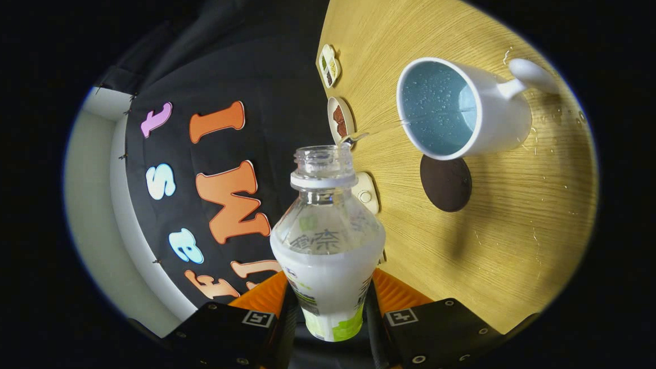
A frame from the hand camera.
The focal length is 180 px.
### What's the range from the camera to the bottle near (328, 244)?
7.7 cm.

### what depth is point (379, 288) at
9.8 cm.

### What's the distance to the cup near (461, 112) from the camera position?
12.2 cm.

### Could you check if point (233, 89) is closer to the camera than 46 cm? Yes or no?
No.

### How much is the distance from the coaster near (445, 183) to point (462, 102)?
12.2 cm.

